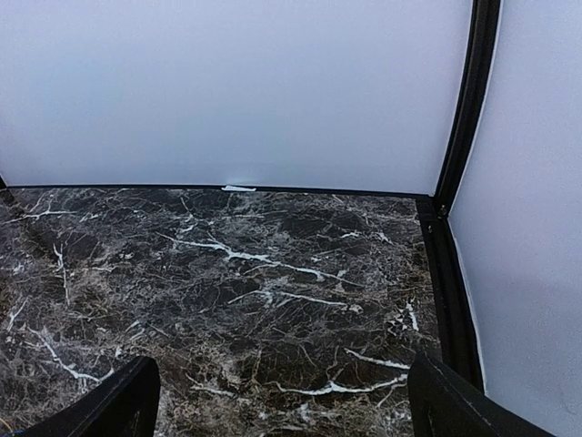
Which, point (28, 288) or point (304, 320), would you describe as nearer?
point (304, 320)

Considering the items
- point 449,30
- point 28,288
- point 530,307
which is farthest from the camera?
point 28,288

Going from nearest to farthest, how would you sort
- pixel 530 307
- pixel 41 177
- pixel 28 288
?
pixel 530 307 < pixel 28 288 < pixel 41 177

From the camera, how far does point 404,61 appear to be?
38.5 cm

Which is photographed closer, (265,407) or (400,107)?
(265,407)

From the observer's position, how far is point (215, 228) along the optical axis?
48.0 centimetres

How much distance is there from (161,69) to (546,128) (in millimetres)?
534

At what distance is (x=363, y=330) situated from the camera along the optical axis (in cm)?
33.9

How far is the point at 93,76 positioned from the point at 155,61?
0.140m

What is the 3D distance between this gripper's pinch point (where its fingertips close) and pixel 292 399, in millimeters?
236

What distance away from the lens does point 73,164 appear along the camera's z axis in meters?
0.612

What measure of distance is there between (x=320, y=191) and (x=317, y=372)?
12.21 inches

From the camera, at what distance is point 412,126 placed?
45.3 cm

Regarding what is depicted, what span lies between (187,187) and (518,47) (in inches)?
22.67

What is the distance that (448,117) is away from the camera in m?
0.431

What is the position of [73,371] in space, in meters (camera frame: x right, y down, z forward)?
(-0.270, 0.196, 0.306)

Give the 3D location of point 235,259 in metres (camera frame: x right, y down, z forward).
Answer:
(-0.065, 0.057, 0.433)

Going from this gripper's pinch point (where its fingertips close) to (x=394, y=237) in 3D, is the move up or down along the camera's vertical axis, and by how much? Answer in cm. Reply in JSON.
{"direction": "up", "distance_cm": 2.6}

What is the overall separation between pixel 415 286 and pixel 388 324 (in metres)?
0.069

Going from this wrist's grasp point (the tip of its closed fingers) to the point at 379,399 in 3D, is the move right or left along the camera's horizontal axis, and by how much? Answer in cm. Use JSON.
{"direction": "right", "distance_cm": 10.1}

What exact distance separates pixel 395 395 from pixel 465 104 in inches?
16.01

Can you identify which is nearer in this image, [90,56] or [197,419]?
[197,419]

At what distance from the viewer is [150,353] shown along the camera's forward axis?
0.331m

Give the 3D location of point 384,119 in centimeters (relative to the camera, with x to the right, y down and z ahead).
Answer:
(15.9, -15.6, 45.5)

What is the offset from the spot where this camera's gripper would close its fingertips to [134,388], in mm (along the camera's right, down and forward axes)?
(-45, -2, -17)

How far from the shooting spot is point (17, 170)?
2.157 feet

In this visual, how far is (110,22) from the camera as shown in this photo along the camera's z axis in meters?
0.385
